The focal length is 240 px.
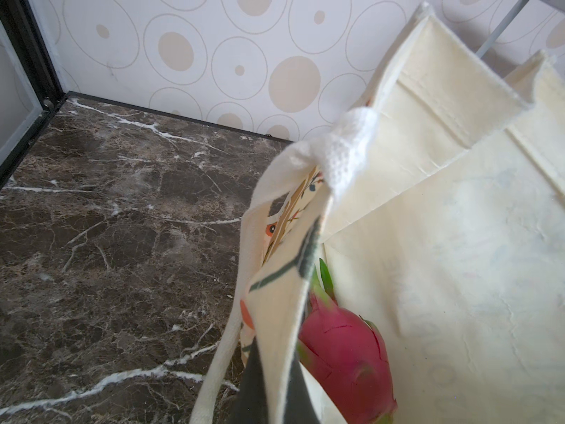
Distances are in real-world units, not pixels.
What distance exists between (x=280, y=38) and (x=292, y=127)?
0.17 m

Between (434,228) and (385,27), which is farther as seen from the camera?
(385,27)

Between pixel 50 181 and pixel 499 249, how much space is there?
19.78 inches

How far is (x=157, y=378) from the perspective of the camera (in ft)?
0.77

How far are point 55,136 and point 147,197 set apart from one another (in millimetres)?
168

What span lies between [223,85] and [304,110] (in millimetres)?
176

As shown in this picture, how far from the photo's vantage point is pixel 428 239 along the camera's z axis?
23.3cm

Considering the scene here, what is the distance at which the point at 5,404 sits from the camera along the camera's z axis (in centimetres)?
19.0

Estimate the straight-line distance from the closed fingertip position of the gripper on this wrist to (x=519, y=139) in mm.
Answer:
194

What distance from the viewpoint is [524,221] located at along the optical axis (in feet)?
0.59

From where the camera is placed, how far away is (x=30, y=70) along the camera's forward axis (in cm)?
36.6

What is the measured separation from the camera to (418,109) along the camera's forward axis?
134mm

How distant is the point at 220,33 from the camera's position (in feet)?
1.29

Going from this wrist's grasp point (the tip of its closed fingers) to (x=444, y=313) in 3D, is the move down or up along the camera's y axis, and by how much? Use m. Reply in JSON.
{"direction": "down", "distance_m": 0.041}

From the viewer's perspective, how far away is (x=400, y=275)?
0.862 feet

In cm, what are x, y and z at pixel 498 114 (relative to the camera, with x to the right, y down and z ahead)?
(10.5, -4.4, 12.1)

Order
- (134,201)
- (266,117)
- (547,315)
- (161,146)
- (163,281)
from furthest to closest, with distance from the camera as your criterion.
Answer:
(266,117) > (161,146) > (134,201) > (163,281) > (547,315)

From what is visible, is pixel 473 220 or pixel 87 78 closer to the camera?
pixel 473 220

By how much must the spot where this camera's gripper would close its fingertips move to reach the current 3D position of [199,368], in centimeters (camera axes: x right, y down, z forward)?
(-8.5, 10.7, 15.8)

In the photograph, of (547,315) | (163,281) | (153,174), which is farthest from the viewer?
(153,174)

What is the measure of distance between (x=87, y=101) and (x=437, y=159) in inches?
20.62

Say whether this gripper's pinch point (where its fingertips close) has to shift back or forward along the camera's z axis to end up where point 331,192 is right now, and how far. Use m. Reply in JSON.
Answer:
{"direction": "back", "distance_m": 0.023}

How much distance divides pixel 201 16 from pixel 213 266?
36.7 centimetres

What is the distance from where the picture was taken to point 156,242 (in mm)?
308

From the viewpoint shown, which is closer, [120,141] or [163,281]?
[163,281]

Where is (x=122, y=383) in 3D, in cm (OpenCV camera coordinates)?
(-15.7, 15.7, 22.3)

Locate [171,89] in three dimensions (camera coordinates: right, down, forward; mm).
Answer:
(-215, -220, 447)
